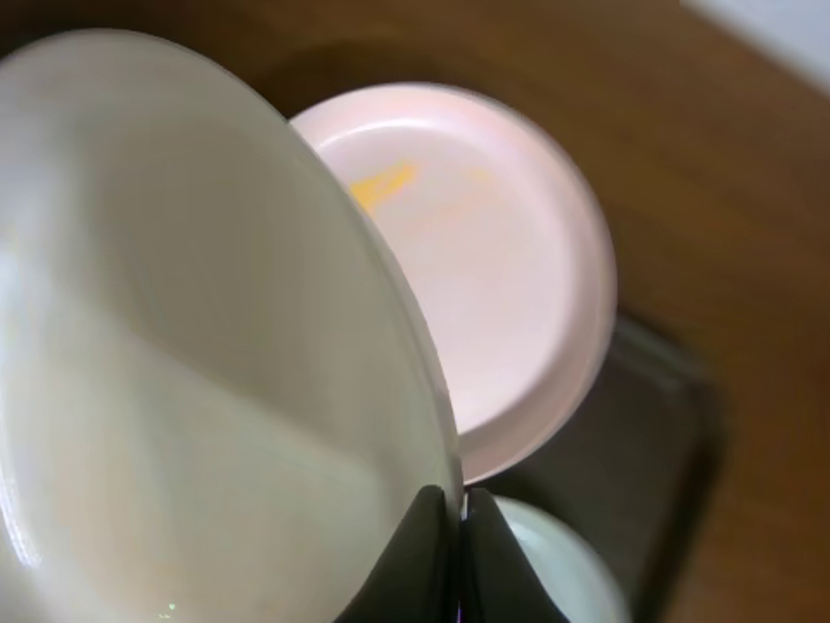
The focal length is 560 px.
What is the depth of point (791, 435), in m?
0.35
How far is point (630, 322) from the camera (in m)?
0.32
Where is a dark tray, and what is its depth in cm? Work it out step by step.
Position in the image: (651, 454)
Endpoints: (581, 535), (708, 385)
Apparent size = √((708 - 581)² + (535 - 385)²) = 197 px
Actual size ≈ 11.6 cm
Distance = focal length × actual size / apparent size = 560 × 11.6 / 197 = 33.0 cm
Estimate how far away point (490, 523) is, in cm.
7.8
